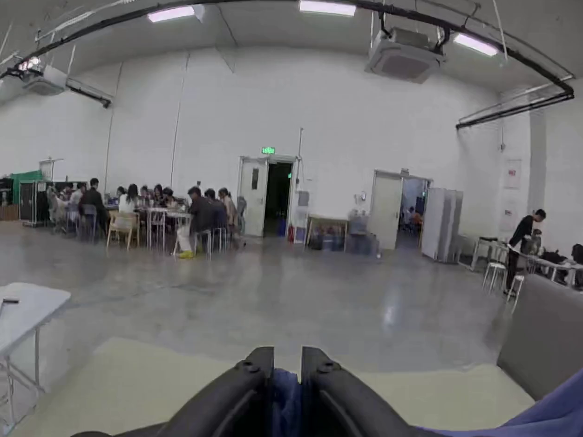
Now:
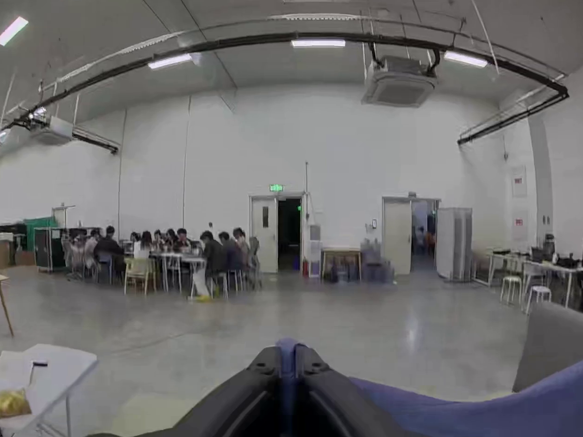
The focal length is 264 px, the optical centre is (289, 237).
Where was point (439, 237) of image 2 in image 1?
[427, 216]
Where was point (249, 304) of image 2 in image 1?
[232, 263]
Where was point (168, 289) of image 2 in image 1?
[151, 244]
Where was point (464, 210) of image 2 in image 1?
[455, 193]
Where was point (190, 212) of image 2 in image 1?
[179, 170]
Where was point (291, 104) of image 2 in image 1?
[291, 68]
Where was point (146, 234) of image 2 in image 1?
[132, 188]
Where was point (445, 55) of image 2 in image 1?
[455, 37]
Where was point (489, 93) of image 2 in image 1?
[493, 82]
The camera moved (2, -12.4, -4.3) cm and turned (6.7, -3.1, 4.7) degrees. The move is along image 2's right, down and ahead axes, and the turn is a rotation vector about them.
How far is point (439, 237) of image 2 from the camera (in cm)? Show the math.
In image 1: (427, 216)
Lens distortion: too large to triangulate
Depth ≈ 643.6 cm
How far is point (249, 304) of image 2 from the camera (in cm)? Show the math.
In image 1: (232, 263)
Lens distortion: small
Corrected for the turn = (232, 263) rotated by (-6.7, 3.1, -4.7) degrees = (249, 298)
Disparity in y = 298 − 304 = -6 px, too small to triangulate
Depth ≈ 452.8 cm
